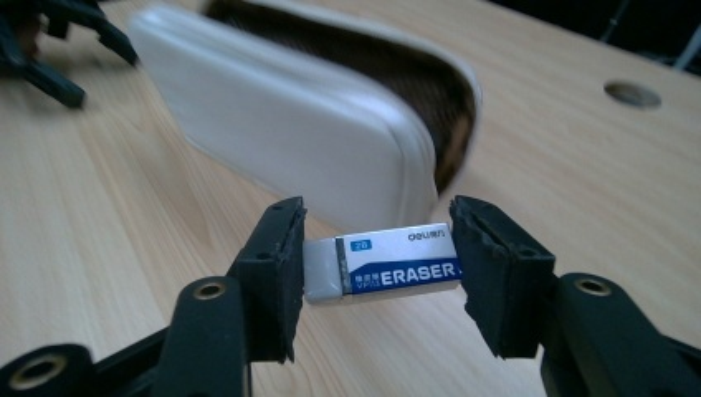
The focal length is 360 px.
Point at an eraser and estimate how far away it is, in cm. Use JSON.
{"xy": [395, 262], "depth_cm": 8.4}
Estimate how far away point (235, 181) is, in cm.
26.1
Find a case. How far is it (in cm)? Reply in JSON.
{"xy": [318, 98], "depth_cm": 15.9}
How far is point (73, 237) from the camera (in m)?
0.226
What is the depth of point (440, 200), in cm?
24.9
